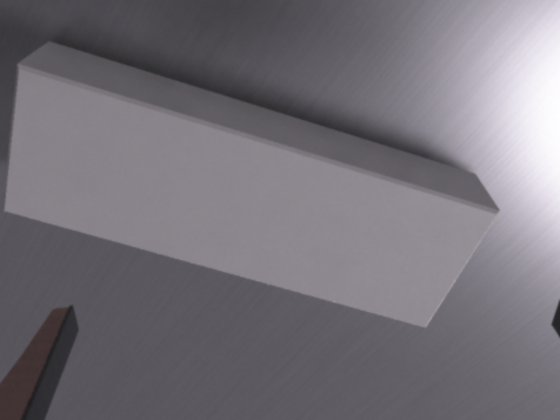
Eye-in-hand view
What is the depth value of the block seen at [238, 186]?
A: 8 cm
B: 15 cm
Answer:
B
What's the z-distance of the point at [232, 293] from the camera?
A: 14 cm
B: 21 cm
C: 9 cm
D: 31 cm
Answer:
B
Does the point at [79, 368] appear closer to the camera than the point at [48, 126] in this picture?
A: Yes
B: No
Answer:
B
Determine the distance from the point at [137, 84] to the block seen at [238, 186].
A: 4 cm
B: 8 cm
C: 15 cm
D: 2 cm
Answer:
A
